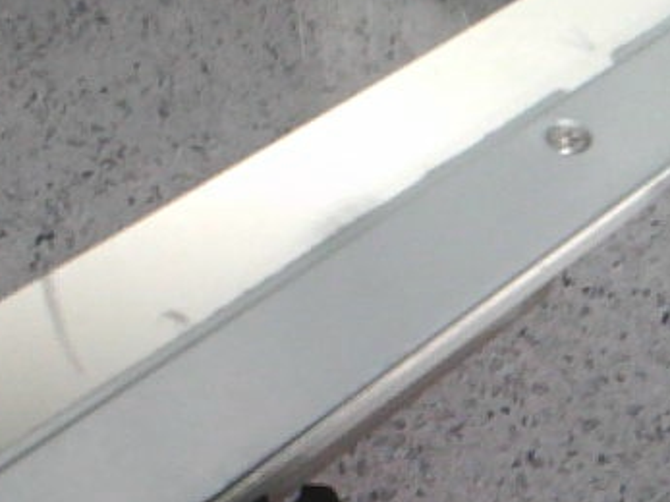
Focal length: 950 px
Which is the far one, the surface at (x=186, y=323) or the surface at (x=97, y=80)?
surface at (x=97, y=80)
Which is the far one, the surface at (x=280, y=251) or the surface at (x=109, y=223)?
surface at (x=109, y=223)
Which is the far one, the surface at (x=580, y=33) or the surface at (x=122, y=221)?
surface at (x=122, y=221)
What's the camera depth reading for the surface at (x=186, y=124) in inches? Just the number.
8.1
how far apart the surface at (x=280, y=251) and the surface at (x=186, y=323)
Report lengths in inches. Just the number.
0.6
